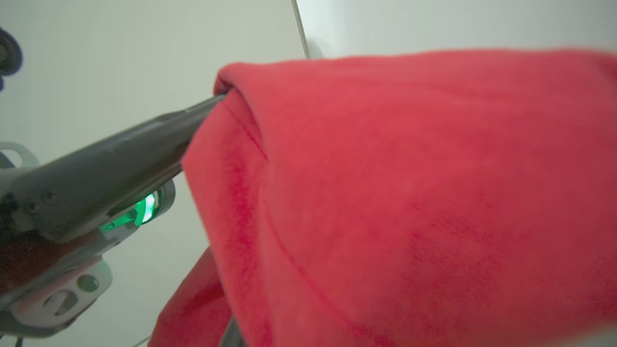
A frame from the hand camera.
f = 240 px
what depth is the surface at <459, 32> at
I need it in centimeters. The depth is 49.6 cm.
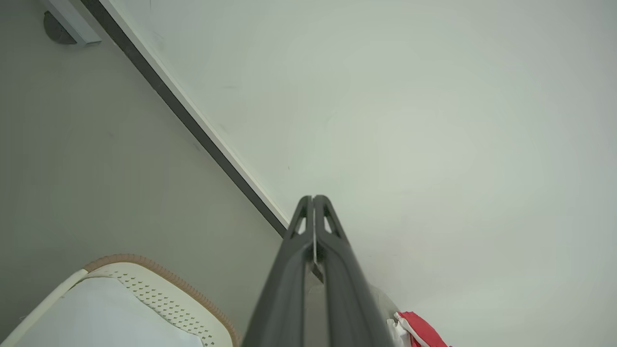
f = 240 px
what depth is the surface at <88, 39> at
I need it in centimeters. The depth is 43.6 cm.
